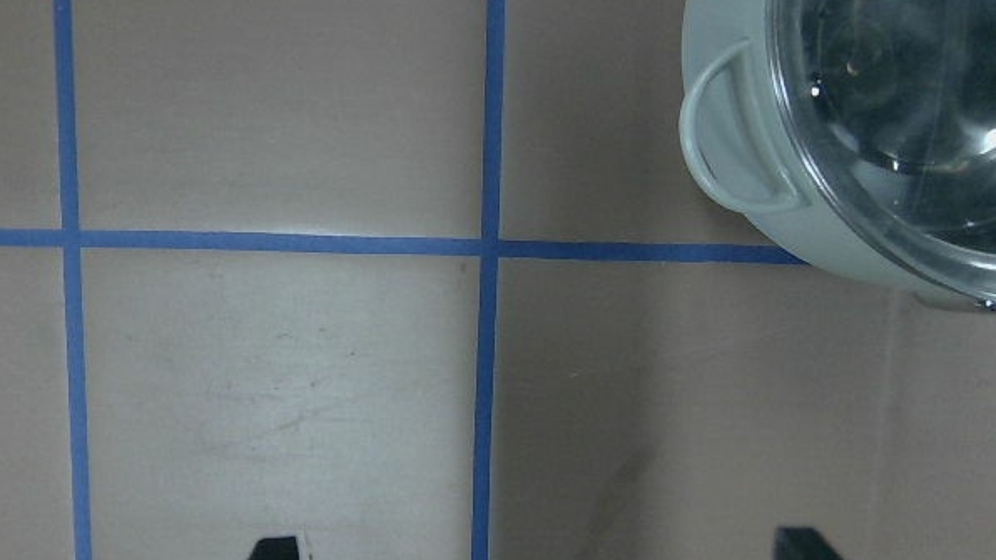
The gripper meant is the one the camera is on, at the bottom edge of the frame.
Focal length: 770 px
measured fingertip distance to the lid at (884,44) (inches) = 13
